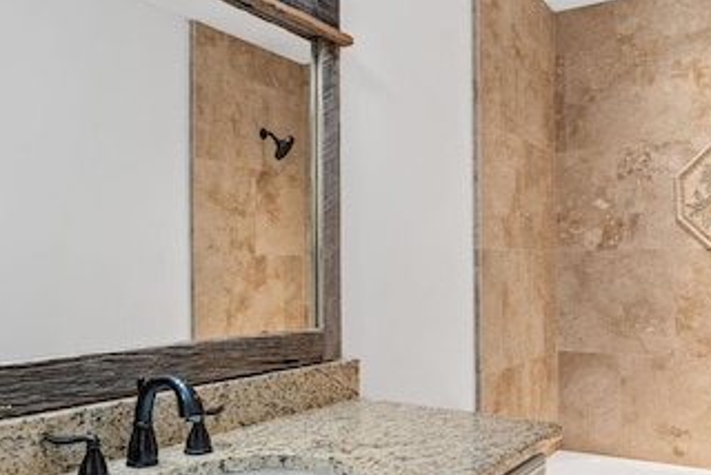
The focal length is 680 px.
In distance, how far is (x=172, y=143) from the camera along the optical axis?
1398 mm

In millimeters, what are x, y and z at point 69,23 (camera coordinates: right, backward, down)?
(-488, -1237, -364)

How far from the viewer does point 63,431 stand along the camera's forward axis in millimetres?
1096

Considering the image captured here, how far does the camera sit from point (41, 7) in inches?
47.1

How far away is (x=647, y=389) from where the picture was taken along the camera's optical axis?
293cm

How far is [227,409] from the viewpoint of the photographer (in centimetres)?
139

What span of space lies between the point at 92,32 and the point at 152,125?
19cm

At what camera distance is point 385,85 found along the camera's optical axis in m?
2.01

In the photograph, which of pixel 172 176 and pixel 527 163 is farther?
pixel 527 163

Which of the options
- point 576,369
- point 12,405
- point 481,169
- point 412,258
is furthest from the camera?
point 576,369

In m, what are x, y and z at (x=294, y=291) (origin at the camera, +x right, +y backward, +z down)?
(-0.14, -1.64, 0.13)

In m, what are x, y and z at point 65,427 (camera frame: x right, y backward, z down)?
(-0.46, -1.10, 0.31)

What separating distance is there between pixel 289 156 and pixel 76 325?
0.67 meters

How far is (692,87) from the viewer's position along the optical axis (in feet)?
9.56

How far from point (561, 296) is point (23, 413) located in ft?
8.45

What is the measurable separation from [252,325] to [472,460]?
61 cm

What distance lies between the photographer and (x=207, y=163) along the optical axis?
1.47 metres

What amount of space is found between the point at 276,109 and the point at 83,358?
743mm

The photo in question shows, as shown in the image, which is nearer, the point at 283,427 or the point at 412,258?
the point at 283,427

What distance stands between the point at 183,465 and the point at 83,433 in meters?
0.17

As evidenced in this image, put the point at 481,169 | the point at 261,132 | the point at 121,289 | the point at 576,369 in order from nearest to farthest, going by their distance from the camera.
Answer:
the point at 121,289 < the point at 261,132 < the point at 481,169 < the point at 576,369

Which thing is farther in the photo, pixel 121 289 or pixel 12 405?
pixel 121 289

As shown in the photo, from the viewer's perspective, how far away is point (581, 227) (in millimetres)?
3147
